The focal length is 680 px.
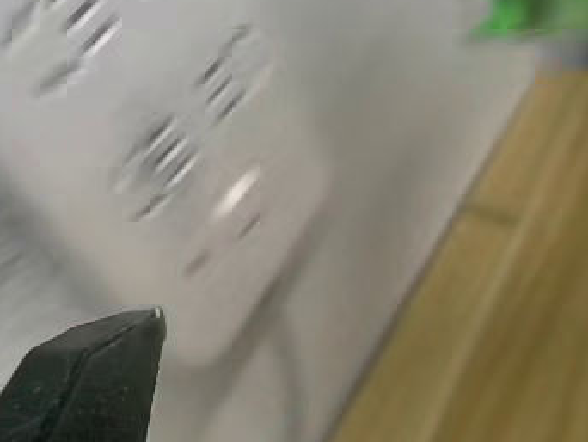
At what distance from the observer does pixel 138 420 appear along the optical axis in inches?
3.59

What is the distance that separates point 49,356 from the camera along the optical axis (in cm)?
8.0

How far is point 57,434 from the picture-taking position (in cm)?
6.8

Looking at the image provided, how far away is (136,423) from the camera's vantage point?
90mm

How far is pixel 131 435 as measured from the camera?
8.8cm

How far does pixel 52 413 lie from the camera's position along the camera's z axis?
7.0 centimetres

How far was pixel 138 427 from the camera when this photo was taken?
91 mm

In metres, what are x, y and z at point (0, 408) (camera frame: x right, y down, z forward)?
(-0.031, 0.020, 0.072)

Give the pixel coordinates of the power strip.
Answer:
[155, 122]

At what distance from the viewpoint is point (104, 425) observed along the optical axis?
0.079m
